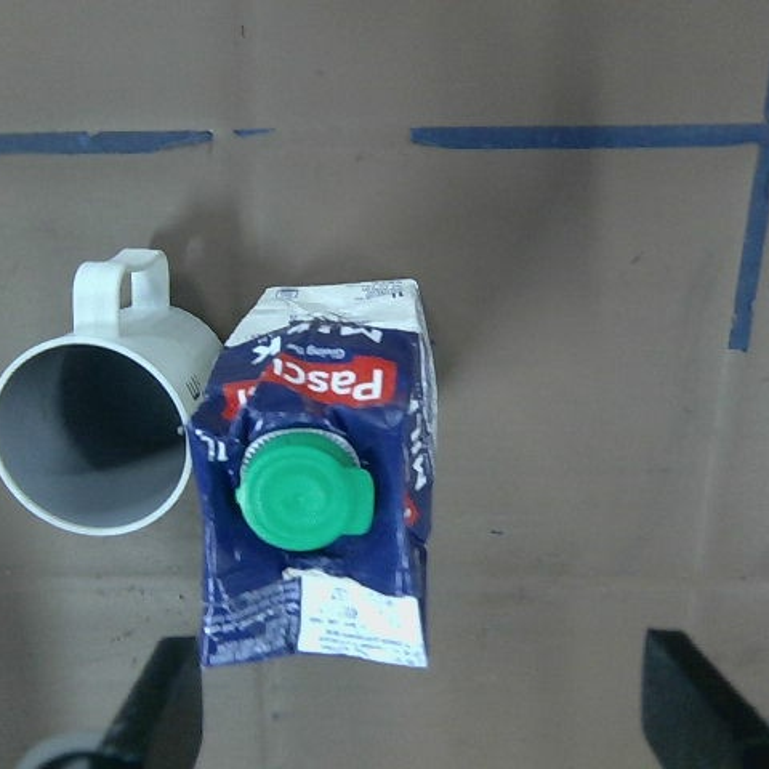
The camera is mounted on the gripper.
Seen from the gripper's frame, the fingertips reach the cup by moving fourteen centimetres left, two centimetres up and twenty centimetres forward.
